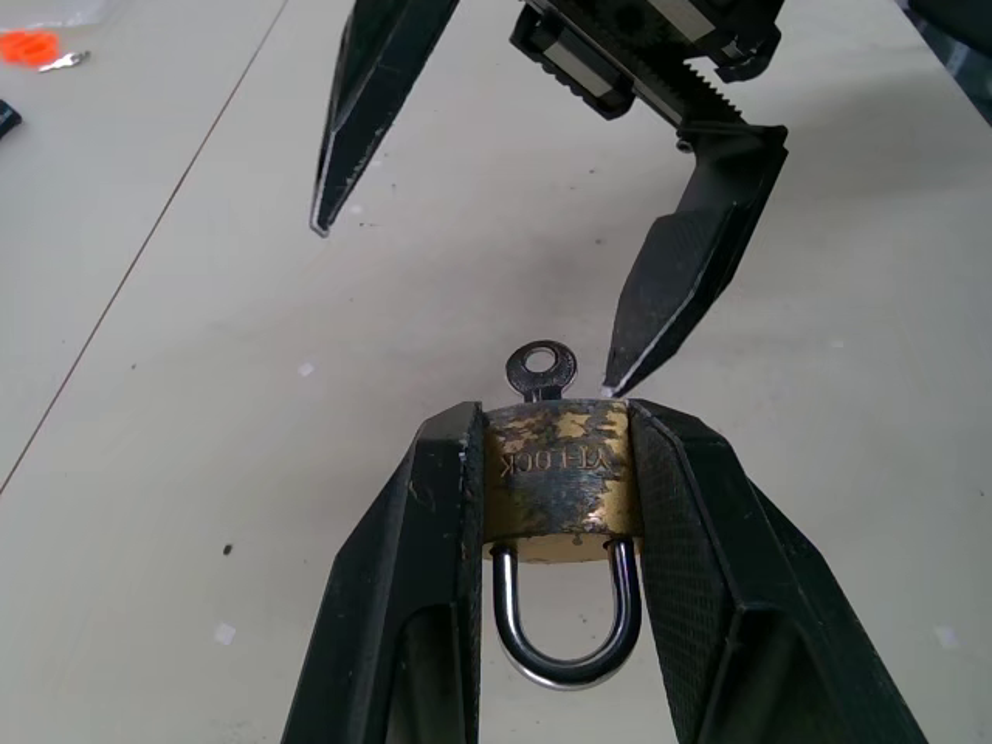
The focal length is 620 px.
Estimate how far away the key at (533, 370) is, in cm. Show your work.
Real size ≈ 1.2 cm
Opposite edges: (507, 374), (577, 366)
Apparent size = √((577 − 507)² + (374 − 366)²) = 70 px
Distance from the camera = focal length × real size / apparent size = 620 × 1.2 / 70 = 10.6 cm
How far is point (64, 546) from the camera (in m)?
0.190
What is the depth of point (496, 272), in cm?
23.9
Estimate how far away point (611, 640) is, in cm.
8.2
